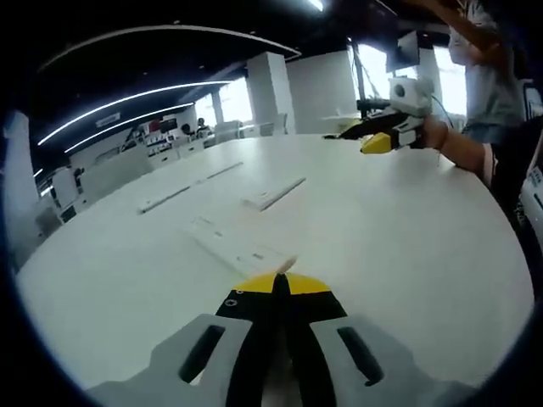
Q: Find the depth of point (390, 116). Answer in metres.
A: About 0.244m
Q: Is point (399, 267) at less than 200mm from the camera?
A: Yes
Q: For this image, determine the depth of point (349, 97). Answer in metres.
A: About 3.557m
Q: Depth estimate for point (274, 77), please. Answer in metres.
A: About 3.399m
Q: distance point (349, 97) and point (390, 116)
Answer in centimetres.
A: About 428.8cm
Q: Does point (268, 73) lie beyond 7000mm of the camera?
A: No
